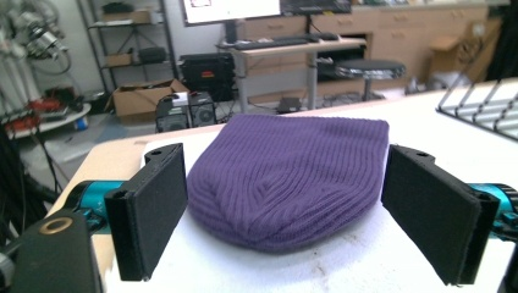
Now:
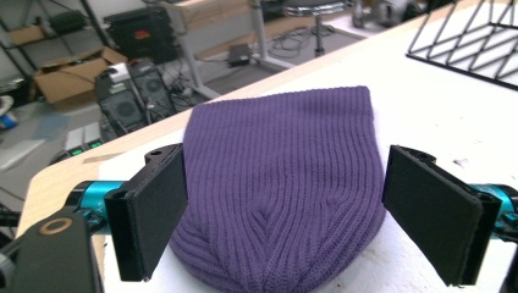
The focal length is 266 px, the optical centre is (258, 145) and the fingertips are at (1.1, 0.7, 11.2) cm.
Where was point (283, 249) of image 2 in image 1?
[274, 207]
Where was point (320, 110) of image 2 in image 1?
[340, 132]
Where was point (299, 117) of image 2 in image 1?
[320, 134]
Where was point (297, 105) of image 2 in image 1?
[320, 126]
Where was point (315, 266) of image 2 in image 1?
[296, 222]
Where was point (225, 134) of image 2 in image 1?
[253, 136]
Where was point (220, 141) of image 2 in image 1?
[247, 139]
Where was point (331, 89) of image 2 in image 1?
[354, 119]
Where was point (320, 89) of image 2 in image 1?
[344, 118]
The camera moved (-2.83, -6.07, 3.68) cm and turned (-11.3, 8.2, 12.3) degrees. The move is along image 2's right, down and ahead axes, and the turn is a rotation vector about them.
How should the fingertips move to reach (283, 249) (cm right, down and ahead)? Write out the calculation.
Same point in image 1: (274, 207)
Lens distortion: small
Corrected for the turn = (274, 207) rotated by (11.3, -8.2, -12.3) degrees = (243, 153)
Parallax in y = 153 − 249 = -96 px
Pixels from centre = 153 − 145 = 8 px
Depth = (focal length × move down − pixels from centre × move ahead) / parallax = (266 × (-6.07) − 8 × 3.68) / (-96) = (-1614.62 − 29.44) / (-96) = -1644.06 / (-96) = 17.1 cm
Right of the camera = (x − centre x) × depth / focal length = (283 − 258) × 17.1 / 266 = 1.6 cm
Down from the camera = (y − centre y) × depth / focal length = (249 − 145) × 17.1 / 266 = 6.7 cm
From the fingertips = (right, down, depth) − fingertips = (1.6, 6.7, 17.1) − (1.1, 0.7, 11.2) = (0.5, 6.0, 5.9) cm
Between the fingers? no
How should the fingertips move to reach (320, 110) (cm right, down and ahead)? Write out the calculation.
Same point in image 1: (340, 132)
Lens distortion: small
Corrected for the turn = (340, 132) rotated by (11.3, -8.2, -12.3) degrees = (292, 66)
Parallax in y = 66 − 110 = -44 px
Pixels from centre = 66 − 145 = -79 px
Depth = (focal length × move down − pixels from centre × move ahead) / parallax = (266 × (-6.07) − (-79) × 3.68) / (-44) = (-1614.62 − (-290.72)) / (-44) = -1323.9 / (-44) = 30.1 cm
Right of the camera = (x − centre x) × depth / focal length = (320 − 258) × 30.1 / 266 = 7.0 cm
Down from the camera = (y − centre y) × depth / focal length = (110 − 145) × 30.1 / 266 = -4.0 cm
From the fingertips = (right, down, depth) − fingertips = (7.0, -4.0, 30.1) − (1.1, 0.7, 11.2) = (5.9, -4.7, 18.9) cm
Between the fingers? no
